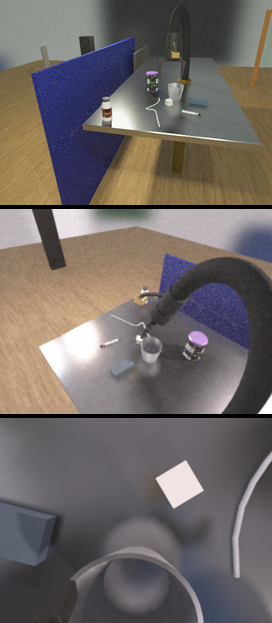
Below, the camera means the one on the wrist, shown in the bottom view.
**Question:** Which side of the fingers is the block at <1, 529> on, and how far over? Use inches.
**Answer:** left 5.3 inches

**Question:** Tool tip moves 6 inches along its heading. Still short of the block at <1, 529> afterwards? Yes or no?
**Answer:** no

**Question:** Estimate the straight-line distance from the gripper tips to the cup at <133, 604>. Use inches.
**Answer:** 5.0 inches

